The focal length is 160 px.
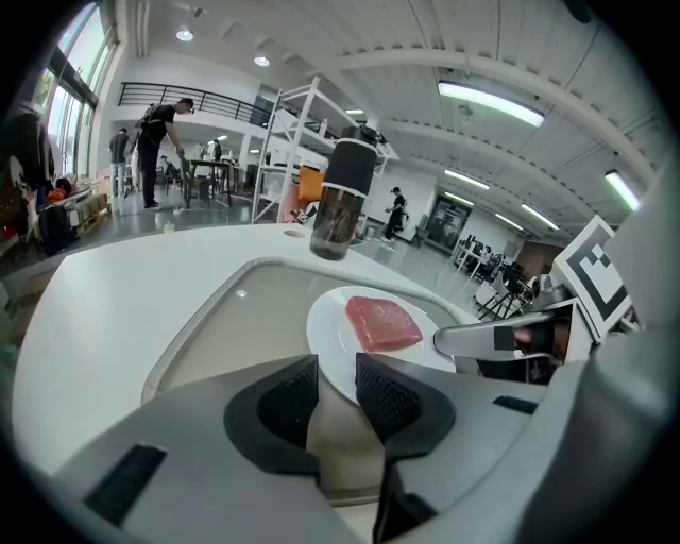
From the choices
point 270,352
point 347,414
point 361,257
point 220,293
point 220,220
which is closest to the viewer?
point 347,414

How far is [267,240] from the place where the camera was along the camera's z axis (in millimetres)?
322

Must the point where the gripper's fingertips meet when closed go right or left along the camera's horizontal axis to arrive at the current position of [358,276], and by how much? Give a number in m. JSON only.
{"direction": "right", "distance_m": 0.028}

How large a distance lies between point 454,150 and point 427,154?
2.909ft

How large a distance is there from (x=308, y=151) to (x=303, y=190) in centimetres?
105.5

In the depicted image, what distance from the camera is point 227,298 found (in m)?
0.15

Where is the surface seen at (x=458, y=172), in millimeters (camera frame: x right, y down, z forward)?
(3198, -2715, 3282)

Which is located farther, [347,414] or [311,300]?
[311,300]

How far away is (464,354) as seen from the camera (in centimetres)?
11.4

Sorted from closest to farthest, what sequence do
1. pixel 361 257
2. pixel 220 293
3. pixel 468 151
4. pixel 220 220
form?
pixel 220 293 → pixel 361 257 → pixel 220 220 → pixel 468 151

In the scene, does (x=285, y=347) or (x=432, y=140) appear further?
(x=432, y=140)

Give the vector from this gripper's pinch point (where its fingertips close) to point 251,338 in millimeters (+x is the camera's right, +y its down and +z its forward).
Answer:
(-84, 3, 15)

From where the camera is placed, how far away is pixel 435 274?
3.23 meters

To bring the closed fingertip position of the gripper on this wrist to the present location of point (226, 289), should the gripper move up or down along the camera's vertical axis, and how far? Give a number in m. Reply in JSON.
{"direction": "up", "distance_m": 0.036}

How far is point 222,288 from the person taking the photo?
161 mm

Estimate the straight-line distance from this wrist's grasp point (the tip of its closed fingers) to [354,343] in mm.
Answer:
26

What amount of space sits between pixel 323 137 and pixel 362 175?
1764 millimetres

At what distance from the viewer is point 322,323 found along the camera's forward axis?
0.14 metres

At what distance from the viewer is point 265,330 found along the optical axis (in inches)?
5.37

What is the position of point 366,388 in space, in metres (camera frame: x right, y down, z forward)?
(0.018, 0.076, 0.092)

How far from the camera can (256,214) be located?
1.84 meters

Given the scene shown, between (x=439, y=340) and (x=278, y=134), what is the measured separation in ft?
7.75

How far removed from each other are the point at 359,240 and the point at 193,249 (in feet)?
8.66

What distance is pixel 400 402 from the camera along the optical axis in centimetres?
6.3

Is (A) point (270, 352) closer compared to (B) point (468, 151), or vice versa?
(A) point (270, 352)

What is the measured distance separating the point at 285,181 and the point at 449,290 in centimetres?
315.6

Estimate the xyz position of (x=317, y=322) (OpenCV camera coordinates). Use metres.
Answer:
(-0.019, 0.043, 0.140)
